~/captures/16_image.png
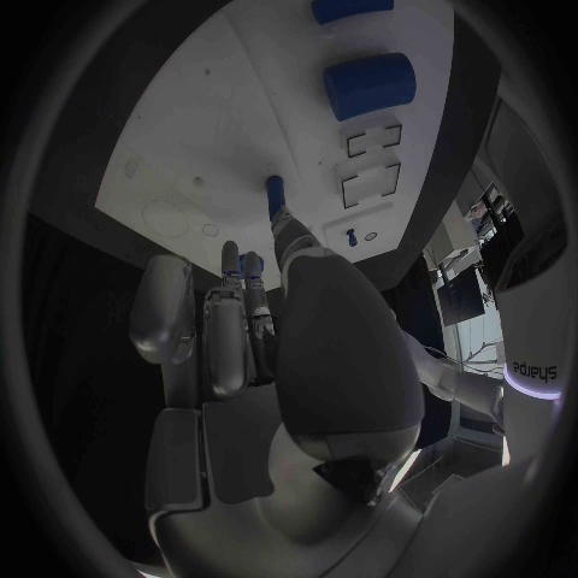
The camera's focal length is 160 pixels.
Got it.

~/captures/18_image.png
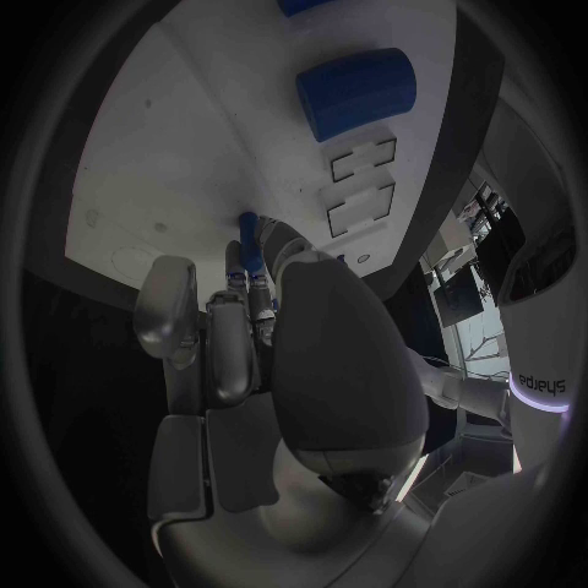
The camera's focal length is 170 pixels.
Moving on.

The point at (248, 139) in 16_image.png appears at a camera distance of 4.1 inches.
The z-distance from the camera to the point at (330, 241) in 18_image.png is 8.2 inches.
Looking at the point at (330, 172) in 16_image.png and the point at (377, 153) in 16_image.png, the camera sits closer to the point at (377, 153) in 16_image.png.
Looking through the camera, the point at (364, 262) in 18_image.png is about 10.9 inches away.
